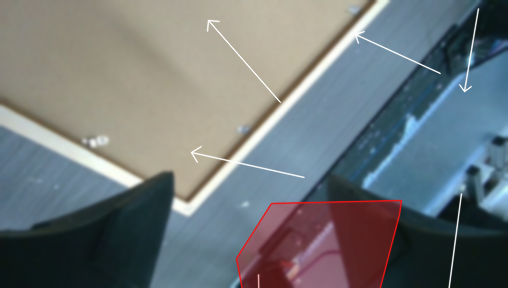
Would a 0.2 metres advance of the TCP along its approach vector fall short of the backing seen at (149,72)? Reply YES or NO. NO
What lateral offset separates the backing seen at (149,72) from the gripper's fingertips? From here, 0.09 metres to the left.
